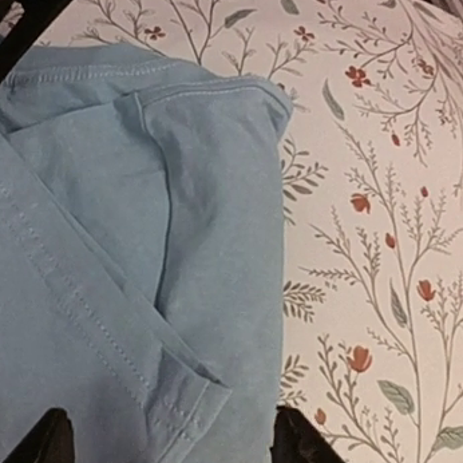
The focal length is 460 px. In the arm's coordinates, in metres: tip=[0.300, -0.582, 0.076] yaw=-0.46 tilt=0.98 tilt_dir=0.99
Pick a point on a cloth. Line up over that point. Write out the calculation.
Cloth: pixel (74, 252)
Spot straight below the gripper: (146, 432)
Error right in the image: about -0.029 m
Error up in the image: about 0.065 m
Image right, in the arm's axes = (cos(yaw), sin(yaw)) = (cos(-0.46), sin(-0.46)) = (0.896, -0.444)
Image up, in the arm's axes = (-sin(yaw), cos(yaw)) = (0.444, 0.896)
Move = error right * image right + error up * image up = -0.029 * (0.896, -0.444) + 0.065 * (0.444, 0.896) = (0.003, 0.071) m
Goal = tip + move = (0.300, -0.582) + (0.003, 0.071) = (0.303, -0.511) m
Distance to move = sqrt(0.003^2 + 0.071^2) = 0.071 m
Already lined up (within 0.02 m)? 0.071 >= 0.02, so no
